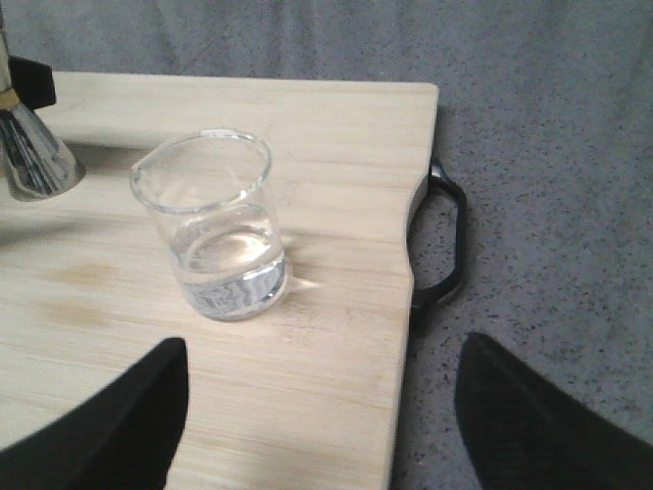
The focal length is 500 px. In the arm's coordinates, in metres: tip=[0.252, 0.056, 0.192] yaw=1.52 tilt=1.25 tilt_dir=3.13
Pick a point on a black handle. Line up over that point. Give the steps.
Black handle: at (427, 296)
Where the gripper would land: (357, 479)
Gap right in the picture ≈ 0.034 m
Gap up in the picture ≈ 0.073 m
Picture right, in the arm's axes = (cos(yaw), sin(yaw)) = (cos(1.52), sin(1.52)) = (0.051, 0.999)
Picture up, in the arm's axes = (-sin(yaw), cos(yaw)) = (-0.999, 0.051)
Move = gap right × picture right + gap up × picture up = 0.034 × (0.051, 0.999) + 0.073 × (-0.999, 0.051) = (-0.071, 0.038) m
Goal = tip + move = (0.252, 0.056) + (-0.071, 0.038) = (0.181, 0.094) m
Distance to move = √((-0.071)² + 0.038²) = 0.081 m
Lined up before the move (within 0.02 m)? 0.081 ≥ 0.02, so no
